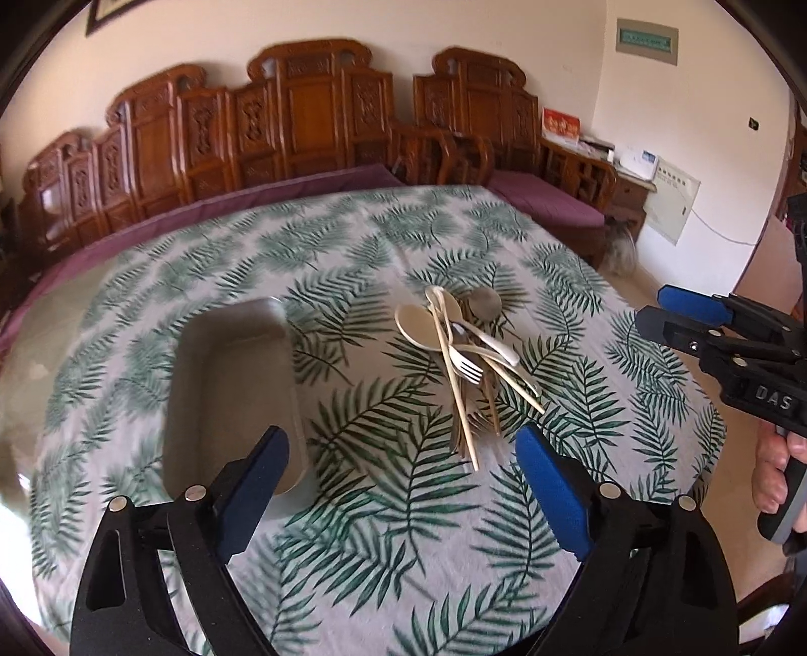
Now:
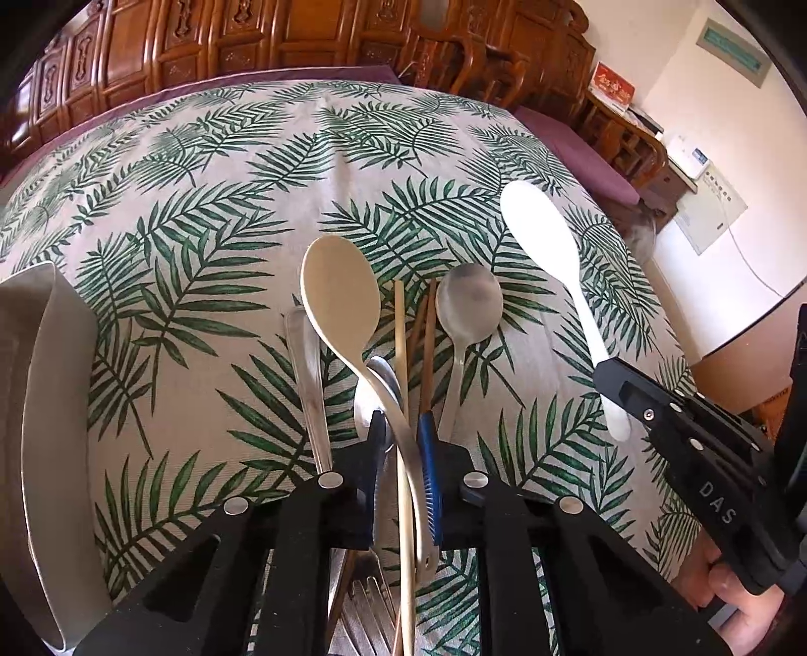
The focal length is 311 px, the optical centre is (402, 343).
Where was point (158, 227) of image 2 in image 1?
[307, 292]
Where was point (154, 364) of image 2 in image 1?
[341, 348]
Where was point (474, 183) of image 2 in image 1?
[473, 247]
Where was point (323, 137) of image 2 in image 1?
[379, 236]
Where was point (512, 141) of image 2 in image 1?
[489, 212]
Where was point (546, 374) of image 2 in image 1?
[532, 328]
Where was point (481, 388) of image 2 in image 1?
[500, 337]
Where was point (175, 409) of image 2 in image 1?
[361, 363]
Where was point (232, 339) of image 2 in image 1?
[382, 332]
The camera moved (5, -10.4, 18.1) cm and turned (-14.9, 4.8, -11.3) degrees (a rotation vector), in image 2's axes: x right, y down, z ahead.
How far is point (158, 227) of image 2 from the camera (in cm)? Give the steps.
Match in image 1: (307, 292)
Lens distortion: too large to triangulate
Depth: about 16.3 cm
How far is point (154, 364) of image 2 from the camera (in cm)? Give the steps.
Match in image 1: (341, 348)
Lens distortion: too large to triangulate
Depth: about 12.6 cm
